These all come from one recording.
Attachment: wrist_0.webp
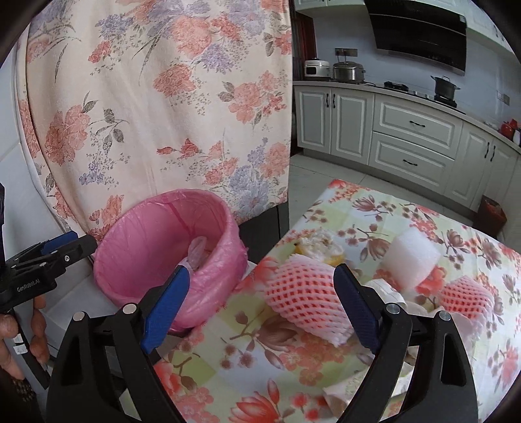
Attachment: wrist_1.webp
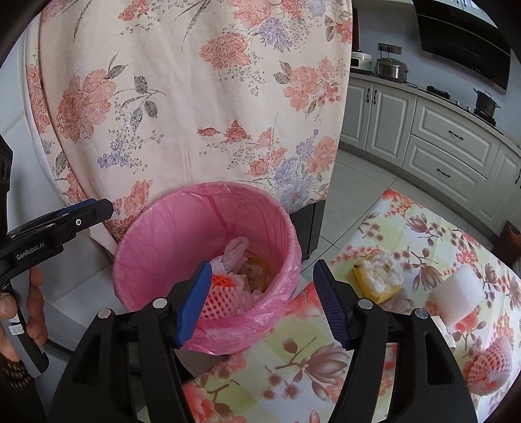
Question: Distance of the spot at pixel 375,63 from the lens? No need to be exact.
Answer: Maybe 1229 mm.

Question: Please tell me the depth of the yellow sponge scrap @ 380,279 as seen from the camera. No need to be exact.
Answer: Its depth is about 212 mm.

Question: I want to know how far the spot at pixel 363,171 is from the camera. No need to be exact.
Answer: 1524 mm, roughly.

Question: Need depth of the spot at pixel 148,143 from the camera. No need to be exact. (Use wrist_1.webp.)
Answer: Its depth is about 267 mm.

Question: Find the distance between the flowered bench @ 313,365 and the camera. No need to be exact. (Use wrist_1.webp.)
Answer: The flowered bench @ 313,365 sits about 175 mm away.

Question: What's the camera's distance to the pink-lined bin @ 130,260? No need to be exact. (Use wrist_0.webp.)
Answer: The pink-lined bin @ 130,260 sits about 322 mm away.

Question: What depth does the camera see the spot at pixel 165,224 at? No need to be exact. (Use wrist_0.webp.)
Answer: The spot at pixel 165,224 sits about 379 mm away.

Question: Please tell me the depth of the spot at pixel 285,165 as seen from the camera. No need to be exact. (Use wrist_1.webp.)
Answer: That's 476 mm.

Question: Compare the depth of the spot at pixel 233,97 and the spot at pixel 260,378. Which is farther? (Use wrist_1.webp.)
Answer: Probably the spot at pixel 233,97.

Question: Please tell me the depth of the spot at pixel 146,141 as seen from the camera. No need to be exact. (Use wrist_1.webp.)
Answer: Maybe 264 mm.

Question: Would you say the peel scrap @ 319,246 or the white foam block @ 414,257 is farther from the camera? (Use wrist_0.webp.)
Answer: The peel scrap is further.

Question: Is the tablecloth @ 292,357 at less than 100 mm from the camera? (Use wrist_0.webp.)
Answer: No.

